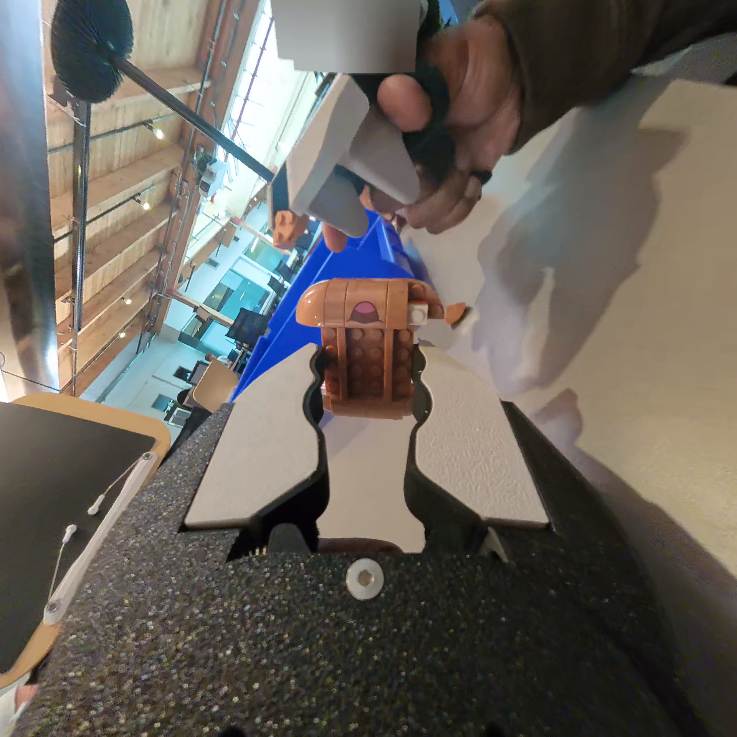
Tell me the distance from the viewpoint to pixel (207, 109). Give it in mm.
4918 mm
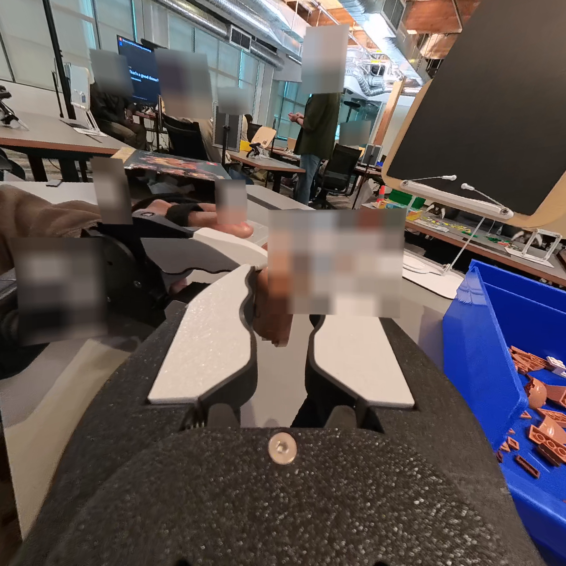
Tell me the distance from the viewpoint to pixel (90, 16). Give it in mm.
4385 mm
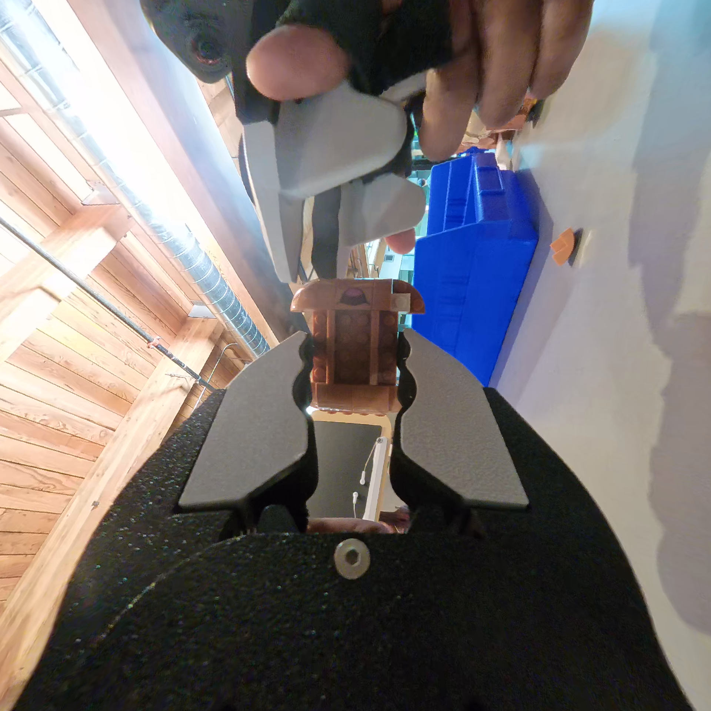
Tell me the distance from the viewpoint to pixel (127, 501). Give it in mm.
62 mm
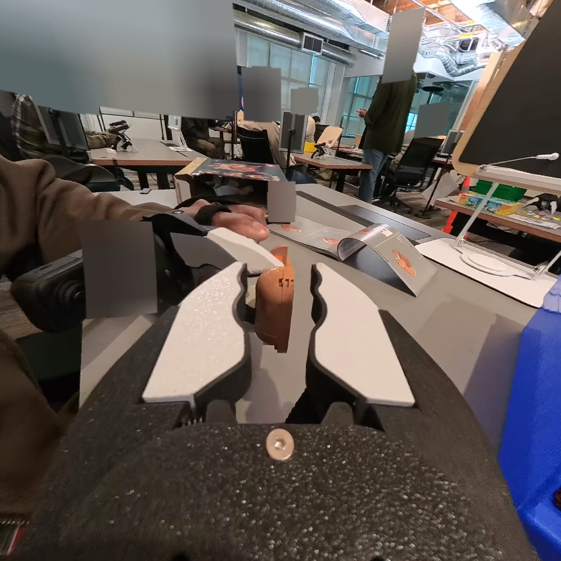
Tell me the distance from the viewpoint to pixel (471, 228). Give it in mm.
1540 mm
